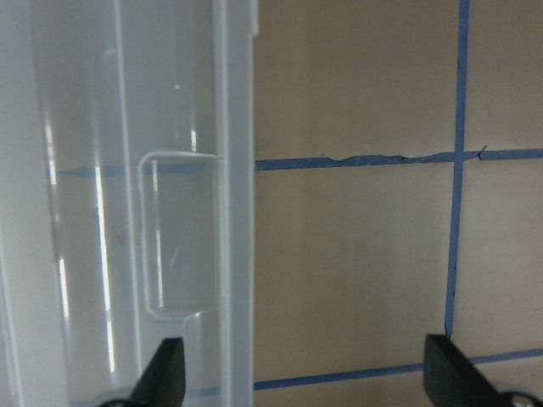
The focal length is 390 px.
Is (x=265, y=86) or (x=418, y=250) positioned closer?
(x=265, y=86)

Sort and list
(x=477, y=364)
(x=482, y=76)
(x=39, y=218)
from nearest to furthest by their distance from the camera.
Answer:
(x=39, y=218) < (x=482, y=76) < (x=477, y=364)

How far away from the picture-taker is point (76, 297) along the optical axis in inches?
14.98

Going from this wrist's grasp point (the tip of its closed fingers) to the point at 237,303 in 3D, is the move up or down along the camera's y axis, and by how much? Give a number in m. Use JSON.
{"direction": "down", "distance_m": 0.046}

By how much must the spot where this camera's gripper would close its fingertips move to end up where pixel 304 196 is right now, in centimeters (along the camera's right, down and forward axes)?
(1.7, -6.5, 23.3)

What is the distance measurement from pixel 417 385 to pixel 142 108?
1.397 feet

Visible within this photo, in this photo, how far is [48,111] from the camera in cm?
34.6

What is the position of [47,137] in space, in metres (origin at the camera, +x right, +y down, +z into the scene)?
(-0.205, -0.057, 0.350)

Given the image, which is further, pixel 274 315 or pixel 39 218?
pixel 274 315

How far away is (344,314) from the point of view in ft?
1.392

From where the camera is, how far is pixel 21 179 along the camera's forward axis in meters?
0.354

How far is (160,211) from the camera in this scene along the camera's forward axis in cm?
37.6

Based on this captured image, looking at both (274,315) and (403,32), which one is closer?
(403,32)

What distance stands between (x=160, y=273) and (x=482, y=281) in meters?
0.351

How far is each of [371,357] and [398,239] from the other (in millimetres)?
139

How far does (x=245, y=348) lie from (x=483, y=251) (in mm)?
281

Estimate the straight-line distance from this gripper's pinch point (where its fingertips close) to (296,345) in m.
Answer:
0.281

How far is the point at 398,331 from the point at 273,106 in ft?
0.925

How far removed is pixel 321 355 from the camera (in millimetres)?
430

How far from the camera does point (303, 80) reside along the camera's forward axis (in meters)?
0.371

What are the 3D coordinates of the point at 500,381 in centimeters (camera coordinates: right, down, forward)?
(26.9, 21.8, 47.0)

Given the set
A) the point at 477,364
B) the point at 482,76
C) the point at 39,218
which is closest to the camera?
the point at 39,218

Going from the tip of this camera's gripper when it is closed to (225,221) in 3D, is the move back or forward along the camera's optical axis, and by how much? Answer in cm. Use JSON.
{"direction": "forward", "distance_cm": 22.7}

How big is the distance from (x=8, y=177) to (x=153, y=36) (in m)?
0.182

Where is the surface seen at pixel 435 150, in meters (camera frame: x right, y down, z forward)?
(0.164, -0.052, 0.403)

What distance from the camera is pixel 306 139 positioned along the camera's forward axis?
0.383 metres

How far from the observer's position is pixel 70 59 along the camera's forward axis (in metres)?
0.340
